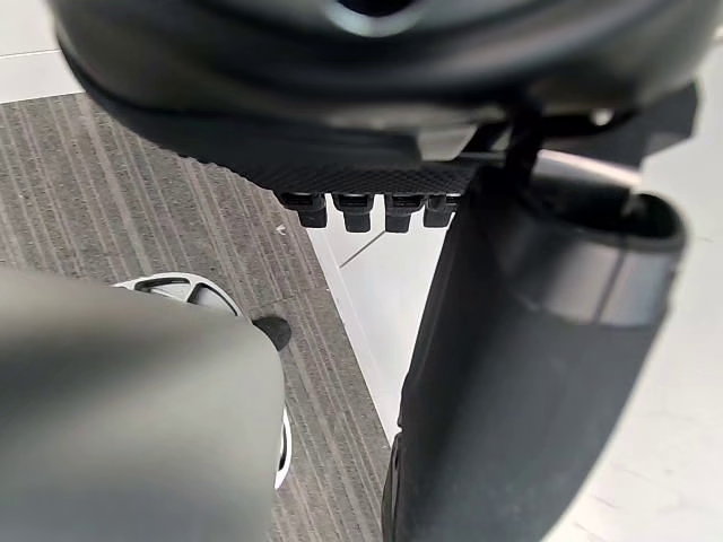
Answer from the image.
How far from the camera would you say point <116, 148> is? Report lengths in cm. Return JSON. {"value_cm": 55.2}
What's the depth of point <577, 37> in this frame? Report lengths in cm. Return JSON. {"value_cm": 3.6}
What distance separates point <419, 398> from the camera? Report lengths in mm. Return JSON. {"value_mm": 57}
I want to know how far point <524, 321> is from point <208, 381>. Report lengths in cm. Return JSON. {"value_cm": 11.7}
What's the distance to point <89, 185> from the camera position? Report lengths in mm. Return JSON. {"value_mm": 529}
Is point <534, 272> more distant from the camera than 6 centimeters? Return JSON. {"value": false}
